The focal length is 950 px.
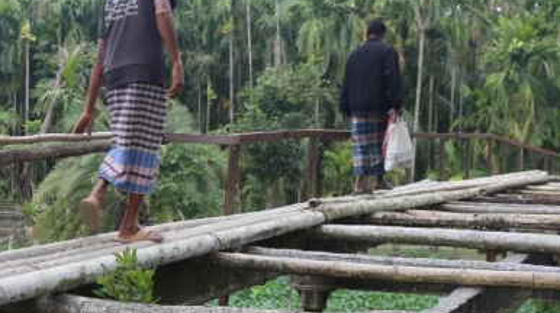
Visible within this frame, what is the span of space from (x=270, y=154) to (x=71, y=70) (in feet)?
15.6

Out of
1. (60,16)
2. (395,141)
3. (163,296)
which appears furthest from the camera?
(60,16)

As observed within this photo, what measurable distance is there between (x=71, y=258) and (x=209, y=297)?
0.70 meters

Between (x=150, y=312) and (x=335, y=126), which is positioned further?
(x=335, y=126)

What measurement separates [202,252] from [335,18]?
21771 mm

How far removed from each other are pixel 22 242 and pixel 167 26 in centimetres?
2165

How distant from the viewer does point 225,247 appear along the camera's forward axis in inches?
131

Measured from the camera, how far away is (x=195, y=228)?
3.75 meters

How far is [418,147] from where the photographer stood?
25999 mm

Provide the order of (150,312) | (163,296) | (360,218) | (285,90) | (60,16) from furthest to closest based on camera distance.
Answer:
(60,16), (285,90), (360,218), (163,296), (150,312)

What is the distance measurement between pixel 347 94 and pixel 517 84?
59.6 feet

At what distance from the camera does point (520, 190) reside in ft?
22.9

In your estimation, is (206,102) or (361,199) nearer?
(361,199)

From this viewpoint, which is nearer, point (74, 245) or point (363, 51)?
point (74, 245)

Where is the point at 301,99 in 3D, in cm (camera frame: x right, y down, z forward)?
(49, -135, 2244)

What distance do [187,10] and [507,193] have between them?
849 inches

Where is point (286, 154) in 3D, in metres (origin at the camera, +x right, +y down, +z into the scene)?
(0.14, -0.05, 20.34)

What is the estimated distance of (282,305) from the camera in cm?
1597

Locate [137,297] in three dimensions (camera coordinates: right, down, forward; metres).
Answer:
(-0.38, 0.38, 2.54)

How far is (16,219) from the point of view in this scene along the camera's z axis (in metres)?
25.0

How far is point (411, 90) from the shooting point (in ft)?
88.7

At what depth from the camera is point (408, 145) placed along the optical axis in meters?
5.52

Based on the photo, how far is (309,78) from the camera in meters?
23.0
